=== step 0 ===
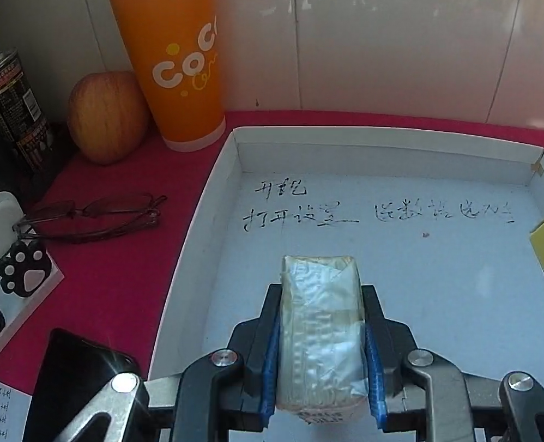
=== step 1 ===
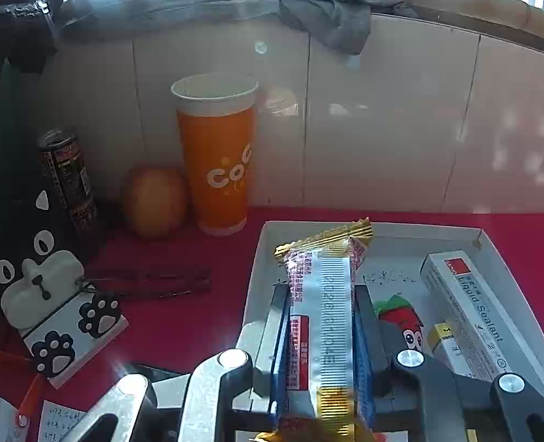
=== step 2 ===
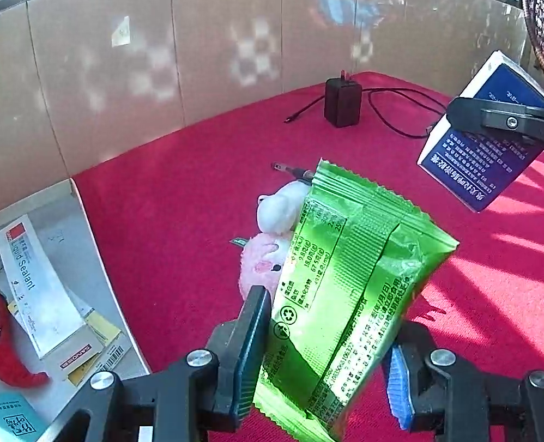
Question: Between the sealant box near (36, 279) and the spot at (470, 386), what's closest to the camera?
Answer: Looks like the spot at (470, 386).

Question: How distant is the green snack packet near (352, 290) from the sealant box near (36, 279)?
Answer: 24 centimetres or so.

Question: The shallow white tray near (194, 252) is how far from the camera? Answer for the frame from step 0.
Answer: Roughly 18 centimetres from the viewpoint.

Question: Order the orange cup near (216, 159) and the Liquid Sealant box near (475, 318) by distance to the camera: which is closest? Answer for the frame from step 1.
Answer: The Liquid Sealant box, I think.

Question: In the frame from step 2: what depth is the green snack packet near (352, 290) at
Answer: About 9 centimetres from the camera.

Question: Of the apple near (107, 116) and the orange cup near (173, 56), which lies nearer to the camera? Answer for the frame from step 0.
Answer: The orange cup is in front.

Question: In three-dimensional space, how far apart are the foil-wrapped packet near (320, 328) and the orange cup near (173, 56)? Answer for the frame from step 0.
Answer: 20 centimetres

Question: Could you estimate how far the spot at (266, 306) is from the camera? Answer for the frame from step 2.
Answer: About 11 centimetres from the camera.

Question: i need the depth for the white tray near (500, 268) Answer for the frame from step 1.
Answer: 29 centimetres.

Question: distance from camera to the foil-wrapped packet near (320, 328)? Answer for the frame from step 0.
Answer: It's 10 centimetres away.

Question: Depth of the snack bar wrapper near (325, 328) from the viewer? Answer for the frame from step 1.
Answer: Somewhere near 10 centimetres.

